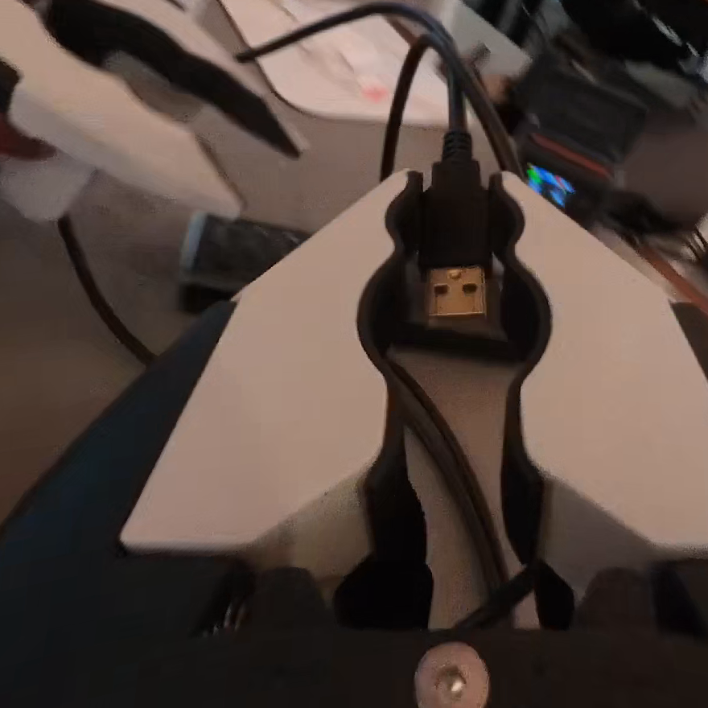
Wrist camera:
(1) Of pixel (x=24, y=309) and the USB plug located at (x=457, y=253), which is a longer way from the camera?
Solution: pixel (x=24, y=309)
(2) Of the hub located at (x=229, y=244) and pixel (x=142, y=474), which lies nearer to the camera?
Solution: pixel (x=142, y=474)
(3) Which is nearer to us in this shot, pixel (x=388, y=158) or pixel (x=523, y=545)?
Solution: pixel (x=523, y=545)
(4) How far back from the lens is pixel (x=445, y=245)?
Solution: 13.7 cm
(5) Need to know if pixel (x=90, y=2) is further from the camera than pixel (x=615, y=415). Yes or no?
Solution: yes
